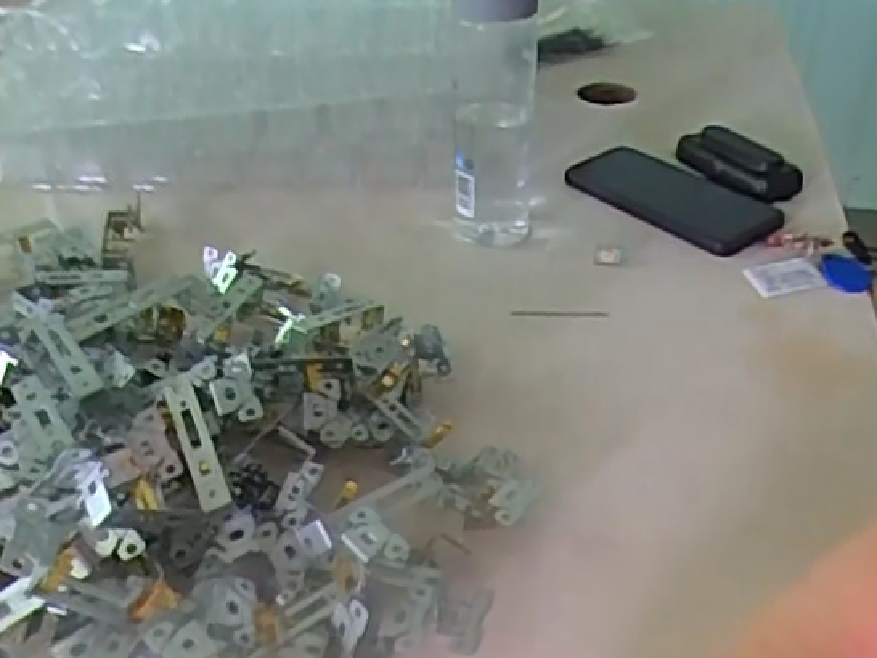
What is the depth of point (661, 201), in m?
0.726
